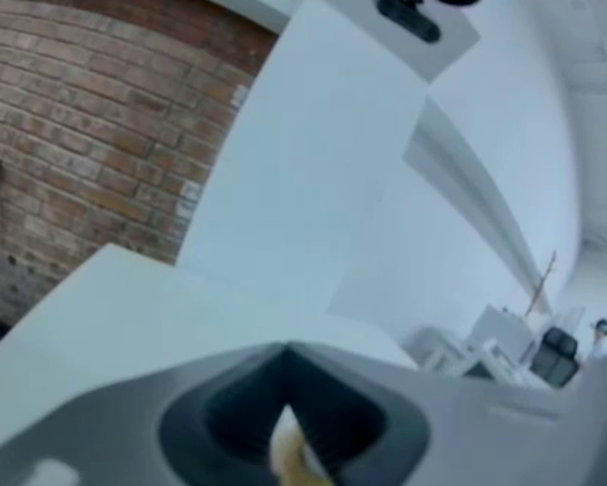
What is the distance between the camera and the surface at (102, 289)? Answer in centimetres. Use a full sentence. From the lens, the surface at (102, 289) is about 26.7cm away.
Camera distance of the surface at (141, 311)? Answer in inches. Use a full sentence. The z-distance from the camera to the surface at (141, 311) is 11.2in.
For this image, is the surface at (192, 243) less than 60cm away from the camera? yes
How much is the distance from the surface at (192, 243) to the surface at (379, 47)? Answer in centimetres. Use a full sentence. The real-world distance between the surface at (192, 243) and the surface at (379, 47) is approximately 65.5cm.
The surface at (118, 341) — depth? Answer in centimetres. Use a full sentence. Looking through the camera, the surface at (118, 341) is about 21.6cm away.
